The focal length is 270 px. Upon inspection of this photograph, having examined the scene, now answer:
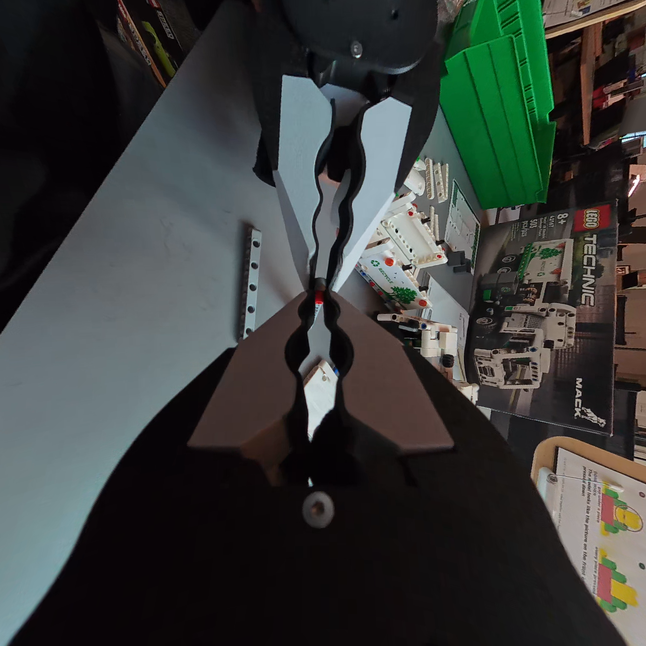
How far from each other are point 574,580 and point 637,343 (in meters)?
6.334

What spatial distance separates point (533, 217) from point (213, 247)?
1.862 ft

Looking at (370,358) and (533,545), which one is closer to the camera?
(533,545)

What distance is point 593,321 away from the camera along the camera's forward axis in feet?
1.292

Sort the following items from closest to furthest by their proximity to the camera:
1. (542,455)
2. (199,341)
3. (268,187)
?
(199,341)
(268,187)
(542,455)

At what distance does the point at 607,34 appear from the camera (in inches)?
163.06

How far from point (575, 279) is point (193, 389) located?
1.831 ft

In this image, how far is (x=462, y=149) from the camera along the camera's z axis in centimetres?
46.1

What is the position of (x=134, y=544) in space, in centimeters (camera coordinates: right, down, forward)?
(-3.2, 3.7, 4.5)

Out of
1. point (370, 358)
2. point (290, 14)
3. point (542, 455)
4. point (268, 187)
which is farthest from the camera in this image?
point (542, 455)

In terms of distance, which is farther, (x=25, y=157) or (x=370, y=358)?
(x=25, y=157)

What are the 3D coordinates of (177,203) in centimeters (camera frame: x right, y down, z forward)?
(-9.1, -7.5, 16.9)

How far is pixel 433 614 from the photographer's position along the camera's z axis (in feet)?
0.126

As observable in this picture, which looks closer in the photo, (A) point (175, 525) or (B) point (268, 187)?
(A) point (175, 525)

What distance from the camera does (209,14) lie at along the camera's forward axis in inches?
7.48

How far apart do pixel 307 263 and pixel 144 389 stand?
120 mm

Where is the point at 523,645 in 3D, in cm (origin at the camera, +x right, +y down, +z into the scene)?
(2.7, 4.3, 3.6)

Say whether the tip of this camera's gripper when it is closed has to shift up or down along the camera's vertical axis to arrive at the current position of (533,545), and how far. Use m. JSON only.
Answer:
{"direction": "down", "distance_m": 0.055}

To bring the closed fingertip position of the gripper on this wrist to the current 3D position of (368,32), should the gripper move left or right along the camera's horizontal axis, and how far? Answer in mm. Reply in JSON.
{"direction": "right", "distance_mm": 21}

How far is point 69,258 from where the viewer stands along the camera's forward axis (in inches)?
5.34

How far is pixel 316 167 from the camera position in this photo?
0.137 meters

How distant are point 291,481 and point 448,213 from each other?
0.459 metres

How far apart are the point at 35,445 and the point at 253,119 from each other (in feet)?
0.784

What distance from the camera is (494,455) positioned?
6.2 centimetres

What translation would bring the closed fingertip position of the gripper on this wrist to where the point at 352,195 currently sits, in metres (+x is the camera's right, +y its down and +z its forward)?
(0.016, -0.049, -0.015)

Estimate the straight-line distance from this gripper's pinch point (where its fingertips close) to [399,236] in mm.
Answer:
201

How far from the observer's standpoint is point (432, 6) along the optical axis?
0.125 metres
